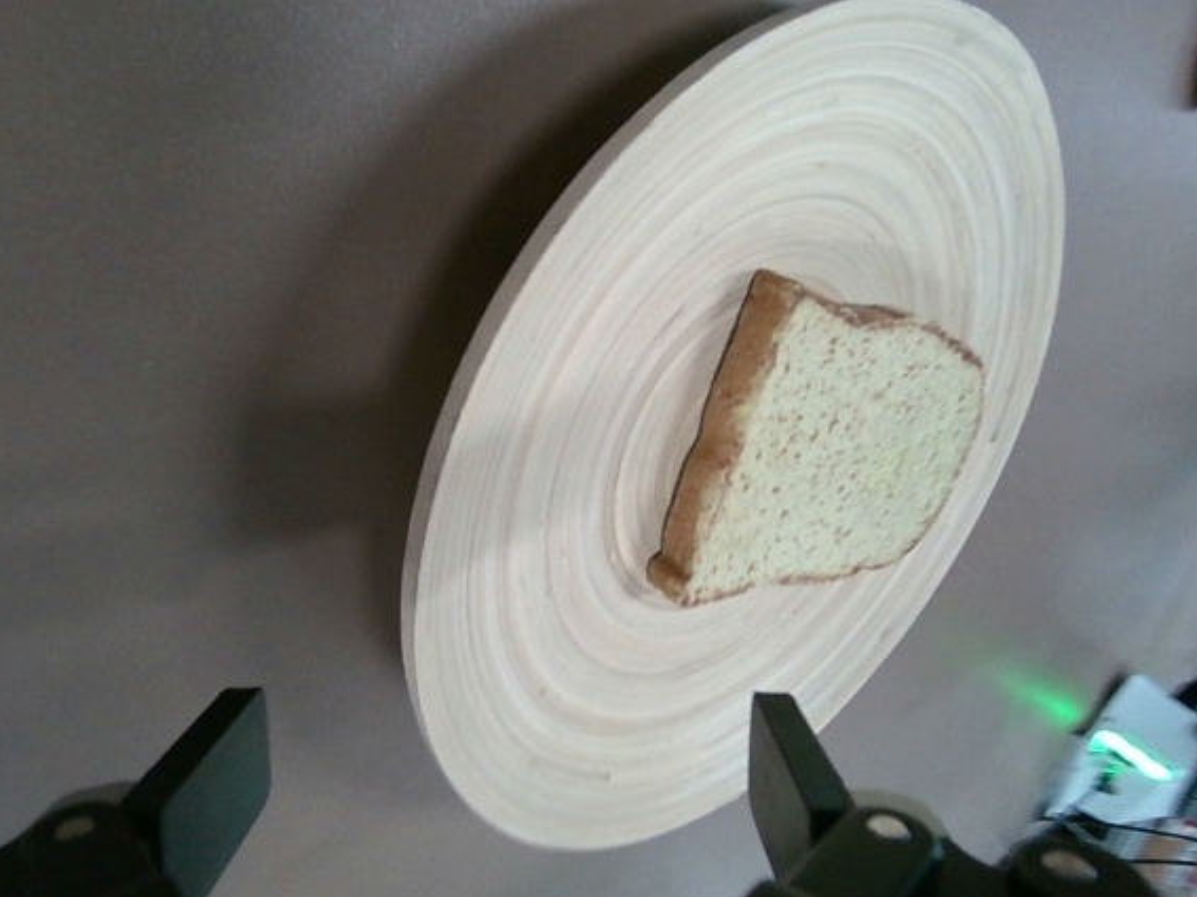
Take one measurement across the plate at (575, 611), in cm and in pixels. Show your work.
Physical size ≈ 28.1 cm
Edge pixels: (497, 826), (966, 5)
Size in the image = √((966 - 497)² + (826 - 5)²) = 946 px
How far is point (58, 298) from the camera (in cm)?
16.3
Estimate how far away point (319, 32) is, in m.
0.17
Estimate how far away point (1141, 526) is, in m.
0.81
